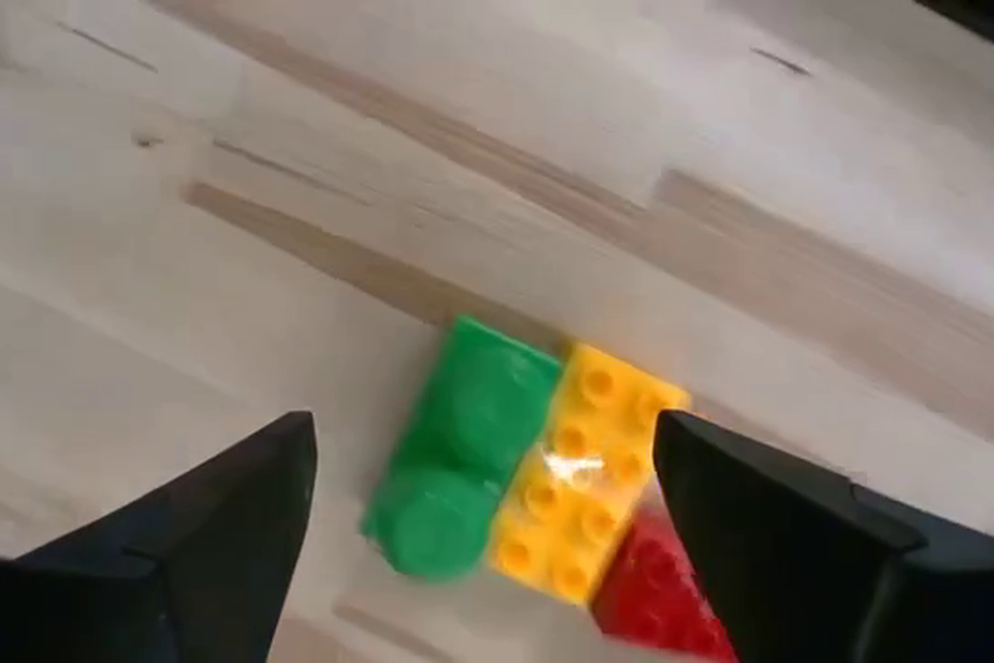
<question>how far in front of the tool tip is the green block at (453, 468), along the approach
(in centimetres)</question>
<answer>2.5cm</answer>
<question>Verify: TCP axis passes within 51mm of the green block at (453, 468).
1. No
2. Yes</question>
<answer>2</answer>
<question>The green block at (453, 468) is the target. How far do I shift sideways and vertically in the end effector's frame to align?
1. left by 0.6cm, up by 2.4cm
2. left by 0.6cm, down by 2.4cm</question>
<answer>2</answer>
